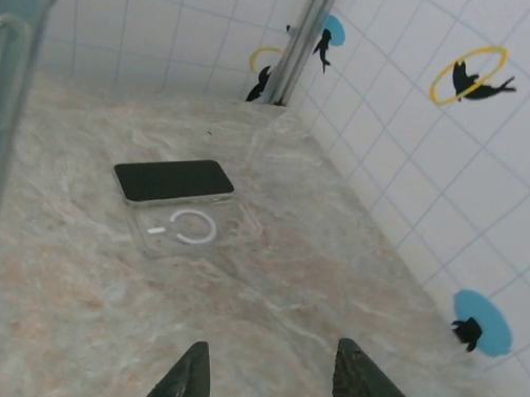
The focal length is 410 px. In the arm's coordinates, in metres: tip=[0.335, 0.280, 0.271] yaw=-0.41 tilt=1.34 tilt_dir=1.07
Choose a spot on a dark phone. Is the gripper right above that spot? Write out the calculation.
Dark phone: pixel (146, 182)
Where the gripper would land: below the picture
Gap right in the picture ≈ -0.070 m
Gap up in the picture ≈ 0.354 m
Picture right, in the arm's axes = (cos(yaw), sin(yaw)) = (cos(-0.41), sin(-0.41)) = (0.917, -0.399)
Picture up, in the arm's axes = (-sin(yaw), cos(yaw)) = (0.399, 0.917)
Move = gap right · picture right + gap up · picture up = -0.070 · (0.917, -0.399) + 0.354 · (0.399, 0.917) = (0.077, 0.353) m
New position = tip + move = (0.335, 0.280) + (0.077, 0.353) = (0.412, 0.633) m
Length of the move = √(0.077² + 0.353²) = 0.361 m
Lined up (within 0.02 m)? 0.361 ≥ 0.02, so no
